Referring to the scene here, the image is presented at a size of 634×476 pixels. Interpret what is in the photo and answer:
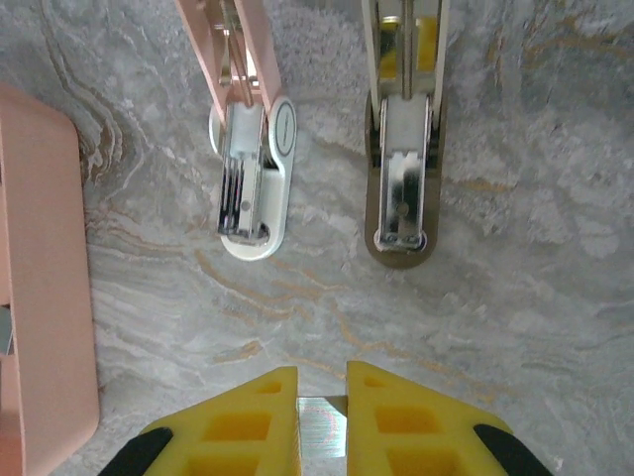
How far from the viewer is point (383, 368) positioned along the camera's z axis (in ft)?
0.51

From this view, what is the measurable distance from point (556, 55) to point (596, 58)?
0.043 feet

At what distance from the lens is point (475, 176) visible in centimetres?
14.7

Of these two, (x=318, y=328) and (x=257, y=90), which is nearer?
(x=257, y=90)

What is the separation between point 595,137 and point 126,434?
23.9cm

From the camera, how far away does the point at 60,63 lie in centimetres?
19.6

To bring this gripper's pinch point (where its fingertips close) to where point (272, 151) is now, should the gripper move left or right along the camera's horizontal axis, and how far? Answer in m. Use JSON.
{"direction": "left", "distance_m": 0.018}

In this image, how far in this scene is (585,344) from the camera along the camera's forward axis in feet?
0.45

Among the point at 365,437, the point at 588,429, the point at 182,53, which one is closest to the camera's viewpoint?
the point at 365,437

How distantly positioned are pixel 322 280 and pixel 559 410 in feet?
0.33

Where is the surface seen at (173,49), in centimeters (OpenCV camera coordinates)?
(-6.7, -8.8, 17.9)

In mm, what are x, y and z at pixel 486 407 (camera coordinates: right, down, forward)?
(64, 64, 146)

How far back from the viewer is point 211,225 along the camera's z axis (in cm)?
17.5

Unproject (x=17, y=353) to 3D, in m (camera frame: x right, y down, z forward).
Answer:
(-0.114, 0.044, 0.145)

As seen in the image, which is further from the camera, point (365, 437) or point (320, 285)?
point (320, 285)

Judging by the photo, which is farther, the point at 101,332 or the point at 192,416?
the point at 101,332

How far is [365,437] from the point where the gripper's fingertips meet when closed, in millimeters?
33

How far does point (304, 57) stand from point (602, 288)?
14.6cm

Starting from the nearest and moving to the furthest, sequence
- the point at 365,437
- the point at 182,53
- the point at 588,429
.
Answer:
the point at 365,437, the point at 588,429, the point at 182,53

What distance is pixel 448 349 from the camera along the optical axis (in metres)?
0.15

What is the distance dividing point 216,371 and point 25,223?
10.0 cm

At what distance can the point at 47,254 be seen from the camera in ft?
0.54

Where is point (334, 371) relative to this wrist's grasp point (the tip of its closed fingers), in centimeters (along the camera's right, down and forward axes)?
(0.6, 2.0, 6.8)

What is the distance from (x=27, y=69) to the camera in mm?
201

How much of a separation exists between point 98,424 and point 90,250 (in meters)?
0.09

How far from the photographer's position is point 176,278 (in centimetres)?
18.0

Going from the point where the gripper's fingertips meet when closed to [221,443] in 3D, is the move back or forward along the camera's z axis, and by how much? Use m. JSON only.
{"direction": "back", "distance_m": 0.033}
